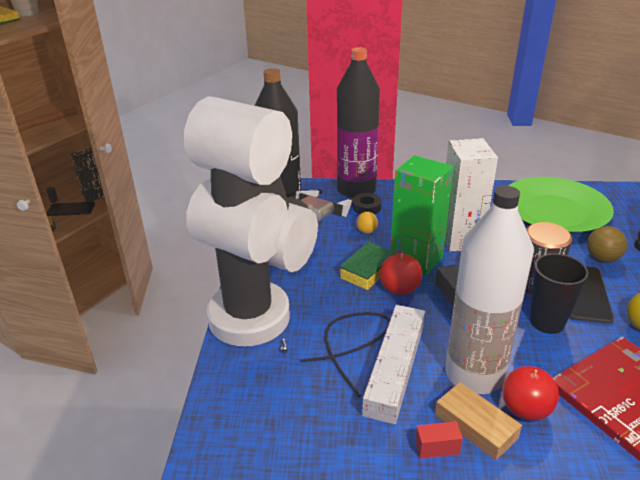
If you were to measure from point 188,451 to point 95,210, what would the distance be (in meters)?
1.481

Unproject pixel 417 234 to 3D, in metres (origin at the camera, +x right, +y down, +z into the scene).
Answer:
(0.171, -0.010, 1.067)

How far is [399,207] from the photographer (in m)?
1.061

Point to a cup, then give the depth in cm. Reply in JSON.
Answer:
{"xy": [554, 294], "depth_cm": 92.0}

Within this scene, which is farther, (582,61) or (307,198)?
(582,61)

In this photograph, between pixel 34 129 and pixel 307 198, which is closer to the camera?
pixel 307 198

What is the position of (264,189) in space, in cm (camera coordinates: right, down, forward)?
(-7.9, -7.2, 87.2)

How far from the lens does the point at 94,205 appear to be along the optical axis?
6.970 feet

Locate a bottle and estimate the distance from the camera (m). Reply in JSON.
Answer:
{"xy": [489, 295], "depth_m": 0.774}

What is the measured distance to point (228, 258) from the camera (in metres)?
0.901

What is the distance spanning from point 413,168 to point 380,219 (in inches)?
9.63

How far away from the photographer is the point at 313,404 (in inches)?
34.15

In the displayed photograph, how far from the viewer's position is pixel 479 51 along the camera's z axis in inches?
135.45

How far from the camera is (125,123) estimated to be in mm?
3506

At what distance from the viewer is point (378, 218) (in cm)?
126.4

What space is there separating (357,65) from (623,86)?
2.463 metres

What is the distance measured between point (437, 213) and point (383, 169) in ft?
5.154

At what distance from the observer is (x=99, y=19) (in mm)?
3286

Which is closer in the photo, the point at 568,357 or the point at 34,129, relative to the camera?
the point at 568,357
